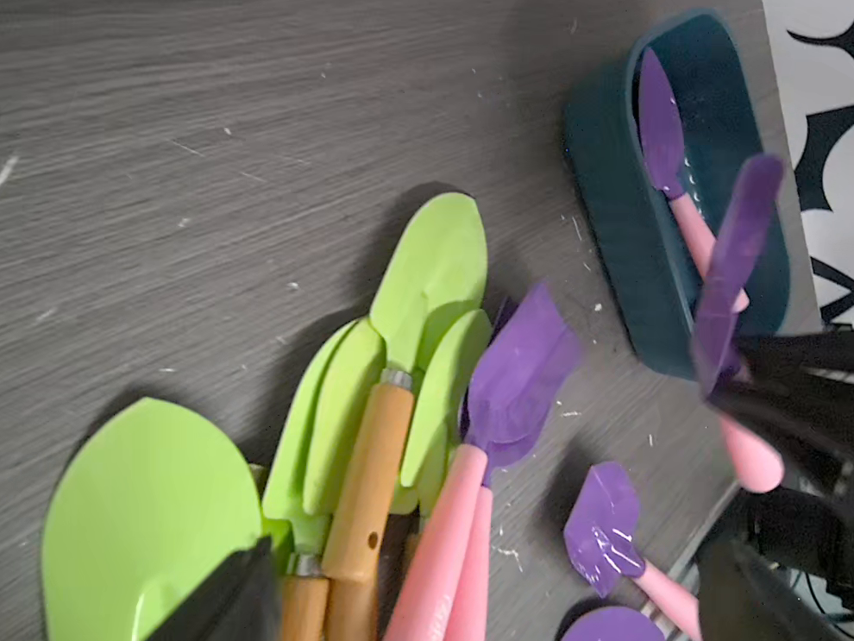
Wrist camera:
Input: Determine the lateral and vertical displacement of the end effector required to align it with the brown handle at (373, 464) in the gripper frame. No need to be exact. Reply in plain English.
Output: To line the gripper up with the brown handle at (373, 464) in its own frame, it should move 5 cm left and 10 cm down.
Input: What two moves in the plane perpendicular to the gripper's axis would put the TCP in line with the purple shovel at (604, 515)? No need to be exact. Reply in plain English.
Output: The alignment correction needed for the purple shovel at (604, 515) in the end effector's frame is 8 cm right and 22 cm down.
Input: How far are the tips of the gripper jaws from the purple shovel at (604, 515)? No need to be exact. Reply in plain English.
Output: Around 31 cm, I'd say.
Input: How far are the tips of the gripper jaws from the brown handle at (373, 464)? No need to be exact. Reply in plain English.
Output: Around 17 cm, I'd say.
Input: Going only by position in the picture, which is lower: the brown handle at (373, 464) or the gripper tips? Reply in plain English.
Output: The gripper tips are lower in the picture.
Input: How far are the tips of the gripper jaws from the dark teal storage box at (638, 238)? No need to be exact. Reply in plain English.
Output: Around 30 cm, I'd say.
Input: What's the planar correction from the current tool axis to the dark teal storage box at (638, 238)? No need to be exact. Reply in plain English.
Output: Move the gripper 10 cm right and 7 cm down.
